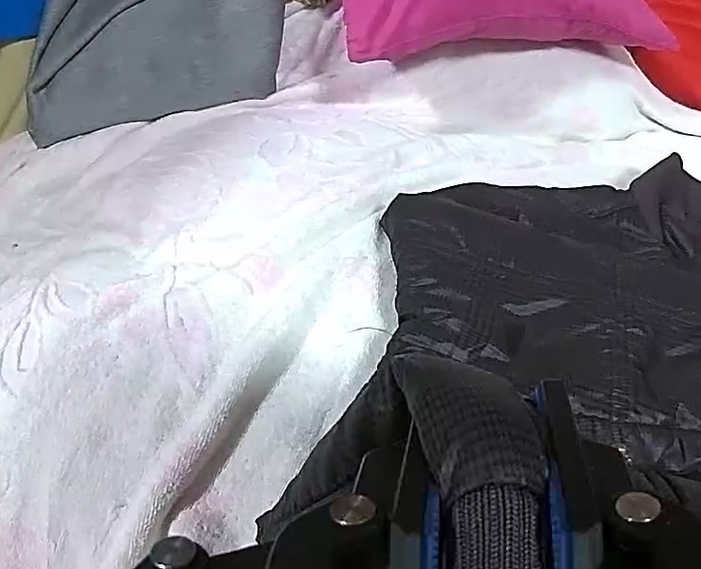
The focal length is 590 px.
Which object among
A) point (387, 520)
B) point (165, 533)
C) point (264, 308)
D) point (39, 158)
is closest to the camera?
point (387, 520)

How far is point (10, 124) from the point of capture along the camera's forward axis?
0.463 metres

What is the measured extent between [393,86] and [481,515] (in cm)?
53.7

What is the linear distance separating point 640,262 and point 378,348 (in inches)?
7.39

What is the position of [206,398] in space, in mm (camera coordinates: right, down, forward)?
(-80, 62, 311)

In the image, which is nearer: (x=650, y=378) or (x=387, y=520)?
(x=387, y=520)

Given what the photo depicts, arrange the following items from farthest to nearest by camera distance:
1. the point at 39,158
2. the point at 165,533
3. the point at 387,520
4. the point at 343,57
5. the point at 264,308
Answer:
the point at 343,57, the point at 39,158, the point at 264,308, the point at 165,533, the point at 387,520

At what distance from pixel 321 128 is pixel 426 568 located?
473 millimetres

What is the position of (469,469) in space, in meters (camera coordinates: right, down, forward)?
(0.020, 0.033, 0.098)

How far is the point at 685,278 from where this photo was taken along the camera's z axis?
1.162ft

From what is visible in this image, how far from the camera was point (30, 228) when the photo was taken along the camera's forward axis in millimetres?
398

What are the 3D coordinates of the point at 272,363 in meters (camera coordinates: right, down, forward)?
(-0.045, 0.045, 0.331)

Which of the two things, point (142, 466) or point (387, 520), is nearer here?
point (387, 520)

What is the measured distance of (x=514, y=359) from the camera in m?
0.293

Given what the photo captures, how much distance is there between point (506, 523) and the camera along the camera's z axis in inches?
3.45

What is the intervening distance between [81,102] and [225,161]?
159 mm

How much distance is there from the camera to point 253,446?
0.967ft

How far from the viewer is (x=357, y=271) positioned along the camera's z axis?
15.03 inches

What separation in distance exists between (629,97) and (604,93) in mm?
46

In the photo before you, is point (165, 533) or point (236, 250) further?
point (236, 250)

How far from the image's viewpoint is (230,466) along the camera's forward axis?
0.937 feet

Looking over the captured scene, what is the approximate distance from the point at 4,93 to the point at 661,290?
0.560 meters

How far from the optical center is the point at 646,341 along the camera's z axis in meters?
0.303
